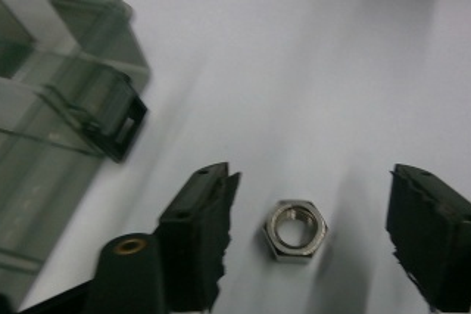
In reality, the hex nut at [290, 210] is 2 cm wide.
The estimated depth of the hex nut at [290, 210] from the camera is 12 cm.
